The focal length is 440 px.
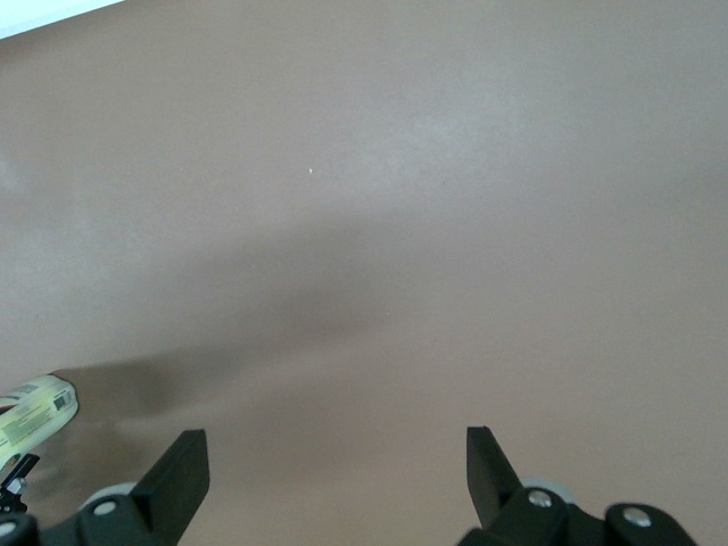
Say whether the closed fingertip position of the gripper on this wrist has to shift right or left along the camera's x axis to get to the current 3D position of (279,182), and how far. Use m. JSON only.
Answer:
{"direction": "left", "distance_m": 0.094}

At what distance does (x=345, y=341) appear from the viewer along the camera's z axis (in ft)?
1.850

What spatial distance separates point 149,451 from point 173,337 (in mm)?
169

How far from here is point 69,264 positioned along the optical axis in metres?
0.545

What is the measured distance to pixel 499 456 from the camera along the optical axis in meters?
0.123

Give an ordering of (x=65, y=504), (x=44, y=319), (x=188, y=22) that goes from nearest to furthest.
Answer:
1. (x=188, y=22)
2. (x=44, y=319)
3. (x=65, y=504)

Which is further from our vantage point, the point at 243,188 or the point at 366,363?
the point at 366,363

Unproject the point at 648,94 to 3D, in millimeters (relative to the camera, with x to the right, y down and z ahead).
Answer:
(328, -209, 506)

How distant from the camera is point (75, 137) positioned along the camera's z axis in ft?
1.694

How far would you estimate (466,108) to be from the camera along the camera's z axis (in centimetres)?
51.1

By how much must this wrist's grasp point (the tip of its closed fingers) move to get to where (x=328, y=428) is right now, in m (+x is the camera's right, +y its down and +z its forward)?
(-0.041, 0.145, 0.423)

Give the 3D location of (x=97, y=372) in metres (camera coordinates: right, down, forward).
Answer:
(-0.354, 0.128, 0.572)

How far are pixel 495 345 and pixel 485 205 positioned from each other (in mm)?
179

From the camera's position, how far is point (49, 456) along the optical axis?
1.957 feet

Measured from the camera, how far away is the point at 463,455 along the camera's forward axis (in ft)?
1.949

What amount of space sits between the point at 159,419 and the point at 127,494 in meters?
0.534

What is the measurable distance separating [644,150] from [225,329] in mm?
556

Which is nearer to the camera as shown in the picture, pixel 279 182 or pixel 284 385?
pixel 279 182

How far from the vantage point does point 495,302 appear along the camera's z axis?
1.817 ft

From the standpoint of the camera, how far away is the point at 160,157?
52.1 cm

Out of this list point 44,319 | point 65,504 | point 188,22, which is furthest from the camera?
point 65,504

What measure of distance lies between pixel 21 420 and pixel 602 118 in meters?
0.748

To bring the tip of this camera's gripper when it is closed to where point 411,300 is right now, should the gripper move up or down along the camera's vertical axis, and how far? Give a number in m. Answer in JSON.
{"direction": "up", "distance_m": 0.027}

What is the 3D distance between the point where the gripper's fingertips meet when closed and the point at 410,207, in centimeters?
40.0

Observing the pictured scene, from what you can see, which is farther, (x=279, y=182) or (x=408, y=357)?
(x=408, y=357)

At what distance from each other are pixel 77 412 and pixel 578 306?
671mm

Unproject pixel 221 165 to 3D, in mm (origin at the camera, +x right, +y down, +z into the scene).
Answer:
(-174, -130, 523)
